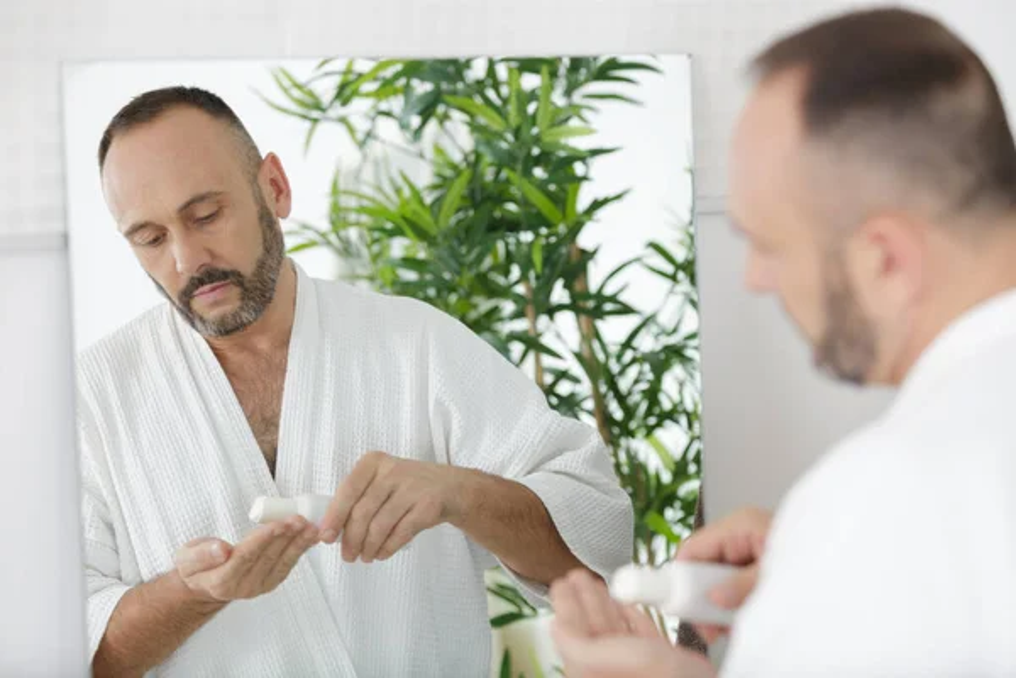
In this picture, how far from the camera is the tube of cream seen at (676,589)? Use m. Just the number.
1.75

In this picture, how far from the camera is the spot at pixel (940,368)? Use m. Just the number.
1.59

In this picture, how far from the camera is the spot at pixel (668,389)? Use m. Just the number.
2.34

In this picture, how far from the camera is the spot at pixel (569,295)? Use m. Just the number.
2.30

